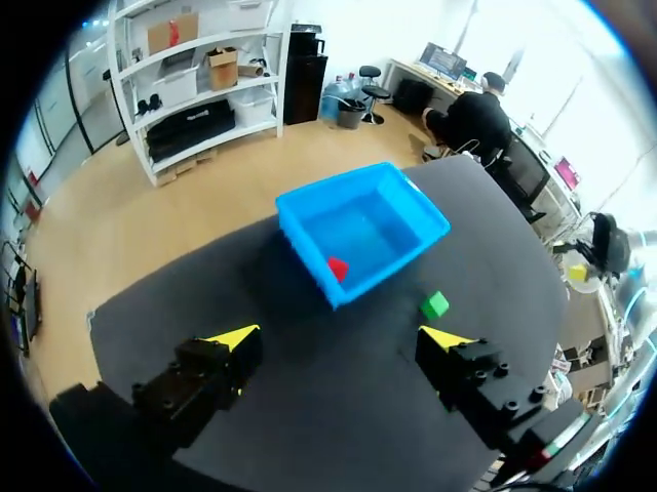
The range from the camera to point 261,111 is 131.1 cm.
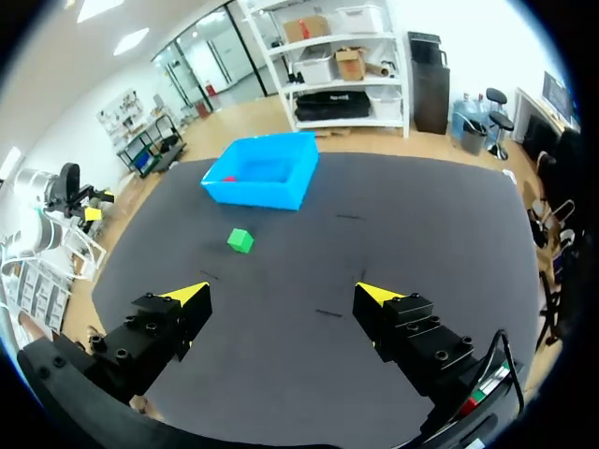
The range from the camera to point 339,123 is 165.0 cm.
